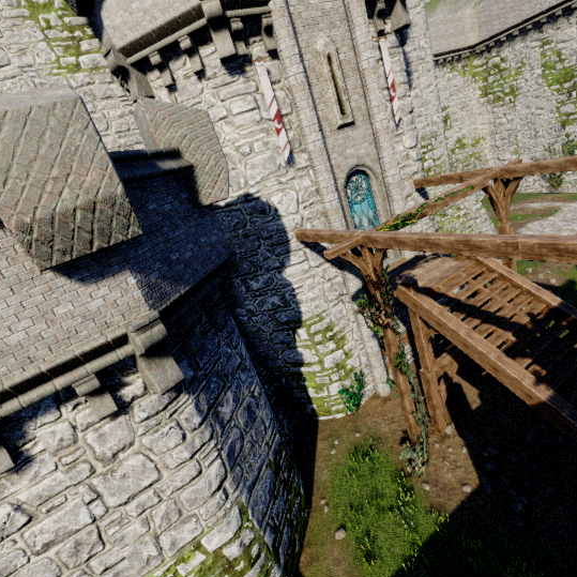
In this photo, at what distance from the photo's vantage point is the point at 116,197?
4.57m

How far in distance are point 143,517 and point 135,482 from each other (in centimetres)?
78

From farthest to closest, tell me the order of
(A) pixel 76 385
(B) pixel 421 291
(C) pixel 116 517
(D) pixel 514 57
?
(D) pixel 514 57 > (B) pixel 421 291 > (C) pixel 116 517 > (A) pixel 76 385

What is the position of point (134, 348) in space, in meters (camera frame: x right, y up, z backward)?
(-2.46, -0.95, -5.61)

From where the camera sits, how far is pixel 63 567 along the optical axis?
6110mm

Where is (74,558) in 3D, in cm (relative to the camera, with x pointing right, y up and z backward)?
(-369, -466, -616)

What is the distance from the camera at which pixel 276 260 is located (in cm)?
1192

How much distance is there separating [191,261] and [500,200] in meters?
10.0

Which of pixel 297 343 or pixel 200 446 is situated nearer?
pixel 200 446

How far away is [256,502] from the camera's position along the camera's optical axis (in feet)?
27.1

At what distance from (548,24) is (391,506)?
34063 millimetres

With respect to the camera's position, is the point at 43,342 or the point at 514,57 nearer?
the point at 43,342

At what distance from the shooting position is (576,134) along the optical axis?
84.9 feet

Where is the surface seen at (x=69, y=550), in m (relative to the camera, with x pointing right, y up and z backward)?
(-3.75, -4.49, -6.11)

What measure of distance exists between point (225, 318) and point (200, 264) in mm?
1575

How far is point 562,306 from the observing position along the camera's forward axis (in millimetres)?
9430

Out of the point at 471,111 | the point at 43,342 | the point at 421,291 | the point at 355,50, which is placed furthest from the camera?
the point at 471,111

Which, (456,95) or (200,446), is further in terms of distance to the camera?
(456,95)

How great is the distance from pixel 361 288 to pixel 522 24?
28760 mm

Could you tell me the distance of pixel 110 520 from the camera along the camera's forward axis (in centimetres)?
634

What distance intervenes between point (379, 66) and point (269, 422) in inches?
493

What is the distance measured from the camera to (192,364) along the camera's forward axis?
23.3 ft

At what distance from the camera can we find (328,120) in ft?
37.5
